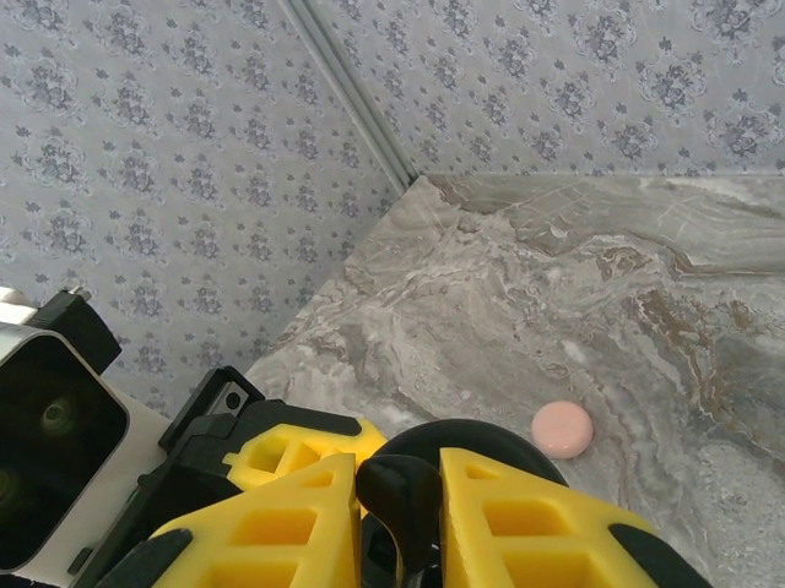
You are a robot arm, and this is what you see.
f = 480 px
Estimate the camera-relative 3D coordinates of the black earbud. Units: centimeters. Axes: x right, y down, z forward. 0.1, 3.5, 8.2
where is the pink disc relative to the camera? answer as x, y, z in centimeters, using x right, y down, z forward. 13.8, 11.0, 39.2
